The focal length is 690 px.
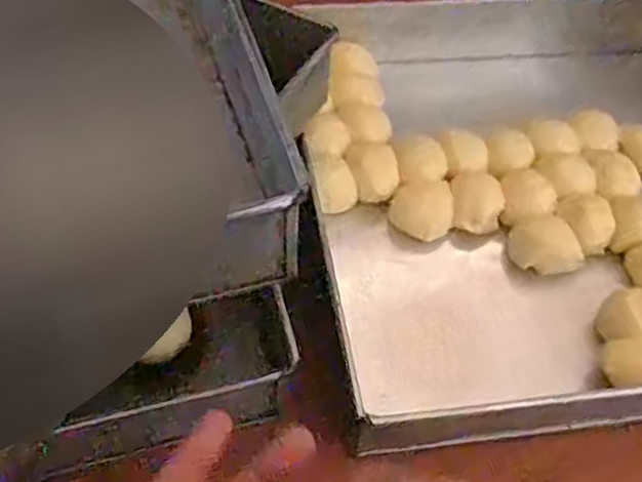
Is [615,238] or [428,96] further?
[428,96]

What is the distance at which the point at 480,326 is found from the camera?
20.67 inches

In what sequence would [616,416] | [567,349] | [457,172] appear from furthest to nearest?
[457,172] > [567,349] > [616,416]

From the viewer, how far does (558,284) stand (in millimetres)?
535

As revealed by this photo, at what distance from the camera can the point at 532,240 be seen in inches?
21.38

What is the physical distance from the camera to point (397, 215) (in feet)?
1.83

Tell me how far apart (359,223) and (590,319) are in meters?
0.19

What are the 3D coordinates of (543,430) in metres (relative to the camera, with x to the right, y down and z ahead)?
(0.146, 0.124, 0.451)

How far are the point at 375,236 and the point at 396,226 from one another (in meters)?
0.02

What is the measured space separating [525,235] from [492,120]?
119mm

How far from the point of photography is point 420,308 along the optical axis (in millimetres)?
527

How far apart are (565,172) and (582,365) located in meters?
0.17

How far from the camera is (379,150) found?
1.908 ft

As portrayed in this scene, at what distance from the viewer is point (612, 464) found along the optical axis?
1.470 ft

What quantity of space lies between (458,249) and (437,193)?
5.0cm

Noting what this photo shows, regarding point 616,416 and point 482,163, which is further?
point 482,163

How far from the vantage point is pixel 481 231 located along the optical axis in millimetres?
550

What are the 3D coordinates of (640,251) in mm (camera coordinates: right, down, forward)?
(250, 8, 539)

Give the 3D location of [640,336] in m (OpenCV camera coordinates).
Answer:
(0.219, 0.066, 0.472)

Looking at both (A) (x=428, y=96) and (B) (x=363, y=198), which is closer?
(B) (x=363, y=198)

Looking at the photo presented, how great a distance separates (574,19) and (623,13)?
48mm

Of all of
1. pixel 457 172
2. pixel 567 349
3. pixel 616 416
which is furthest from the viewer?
pixel 457 172

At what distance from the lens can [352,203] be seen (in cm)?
55.8
